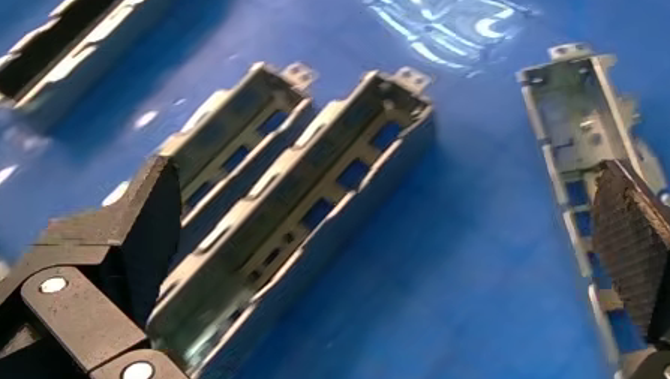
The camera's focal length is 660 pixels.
Q1. what is distance of the surface at (17, 113) to the camera
Give it in cm. Number only.
A1. 27.1

Q2. Who's closer to the camera, the surface at (667, 324) or the surface at (314, 69)?
A2. surface at (667, 324)

Q3. Of the two, the surface at (547, 370) and the surface at (405, 51), which one is farther back?
A3. surface at (405, 51)

Q4. Compared with the surface at (438, 36), is the surface at (327, 253) farther from the camera? Answer yes or no.
A4. No

Q5. What's the as-the-crow-flies distance from the surface at (438, 36) to the surface at (327, 253)? Give it in cm. Number only.
A5. 10.9

Q6. I'm wondering how far the surface at (314, 69) is from the surface at (667, 324). Give it in cm. Number only.
A6. 18.9

